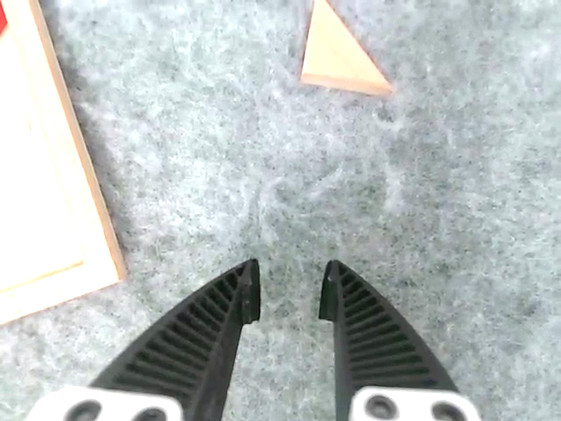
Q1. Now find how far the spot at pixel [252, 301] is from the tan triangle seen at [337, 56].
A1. 9.6 centimetres

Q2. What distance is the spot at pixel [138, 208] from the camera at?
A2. 15.1 centimetres

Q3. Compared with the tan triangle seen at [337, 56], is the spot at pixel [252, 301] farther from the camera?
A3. no

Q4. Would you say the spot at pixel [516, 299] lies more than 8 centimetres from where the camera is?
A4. yes

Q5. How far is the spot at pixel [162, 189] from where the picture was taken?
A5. 15.2 centimetres

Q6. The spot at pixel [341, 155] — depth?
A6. 15.4 centimetres

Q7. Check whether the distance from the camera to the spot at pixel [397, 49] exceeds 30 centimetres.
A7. no

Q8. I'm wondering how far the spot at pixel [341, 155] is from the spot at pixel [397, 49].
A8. 4.8 centimetres

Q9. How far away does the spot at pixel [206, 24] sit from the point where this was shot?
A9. 15.6 centimetres

